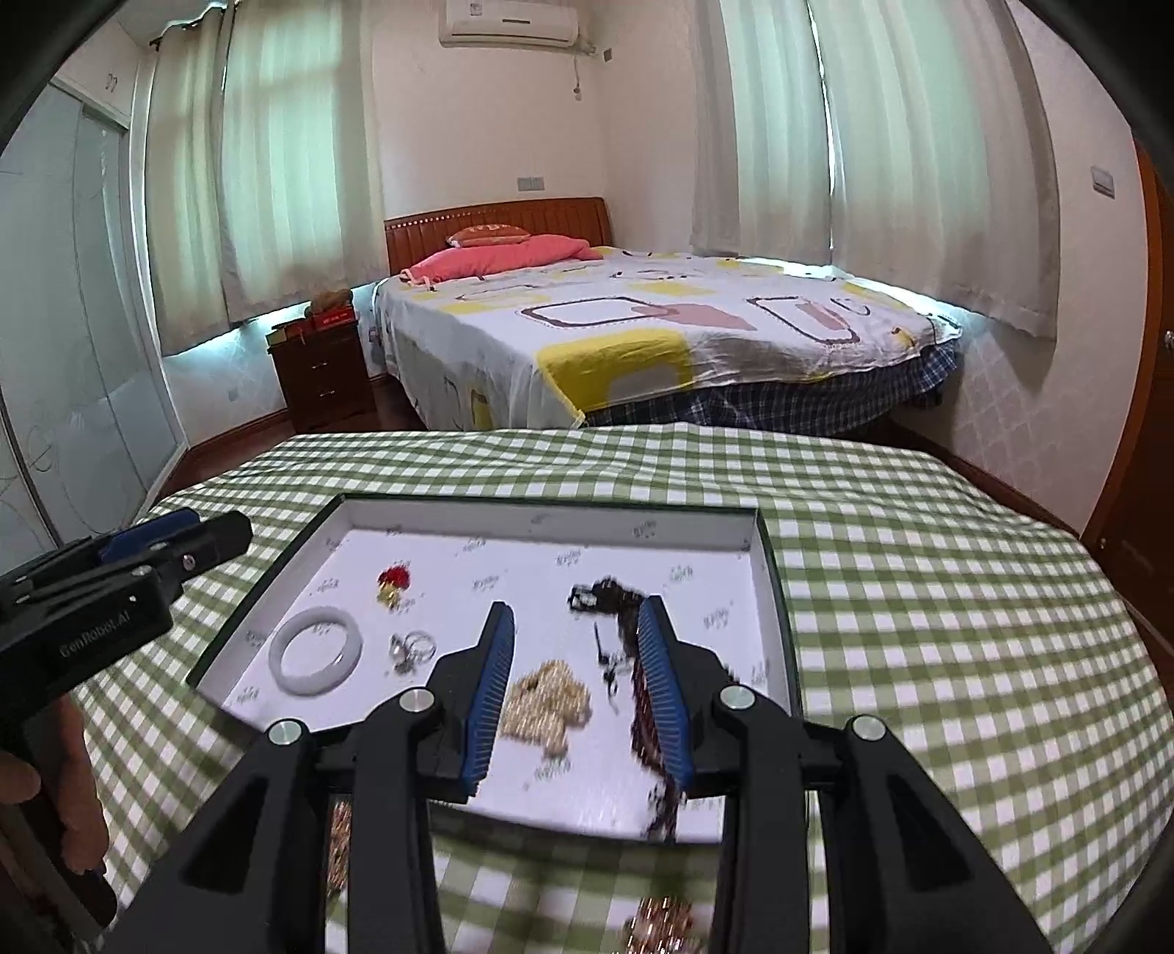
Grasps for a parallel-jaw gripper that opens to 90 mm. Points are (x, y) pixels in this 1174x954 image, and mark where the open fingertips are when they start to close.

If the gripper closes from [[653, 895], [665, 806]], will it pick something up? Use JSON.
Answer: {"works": true}

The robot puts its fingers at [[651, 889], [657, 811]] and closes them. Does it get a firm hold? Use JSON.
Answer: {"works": true}

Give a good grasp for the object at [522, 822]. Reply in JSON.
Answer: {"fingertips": [[565, 870], [576, 815]]}

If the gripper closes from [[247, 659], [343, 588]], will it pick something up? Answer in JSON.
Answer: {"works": false, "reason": "slips"}

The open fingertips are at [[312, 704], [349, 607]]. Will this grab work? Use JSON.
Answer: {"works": true}

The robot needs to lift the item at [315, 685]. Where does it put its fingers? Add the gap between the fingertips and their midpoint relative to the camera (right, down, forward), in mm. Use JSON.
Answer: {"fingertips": [[263, 690], [368, 613]], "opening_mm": 90, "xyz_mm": [-162, 92, 236]}

